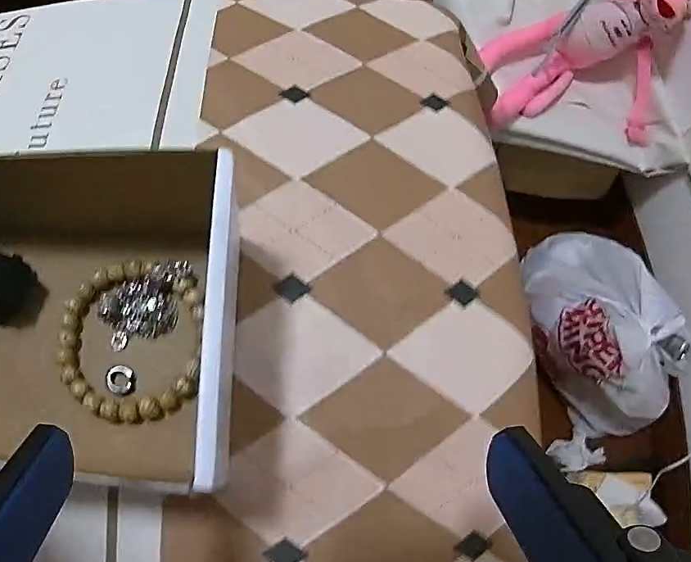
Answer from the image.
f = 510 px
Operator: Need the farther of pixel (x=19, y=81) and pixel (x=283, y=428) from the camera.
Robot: Pixel (x=19, y=81) is the farther one.
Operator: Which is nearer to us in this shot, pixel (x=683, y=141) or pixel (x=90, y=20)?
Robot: Pixel (x=90, y=20) is nearer the lens.
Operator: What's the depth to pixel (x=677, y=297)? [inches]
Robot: Roughly 25.5 in.
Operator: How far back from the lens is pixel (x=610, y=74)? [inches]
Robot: Pixel (x=610, y=74) sits about 26.1 in away.
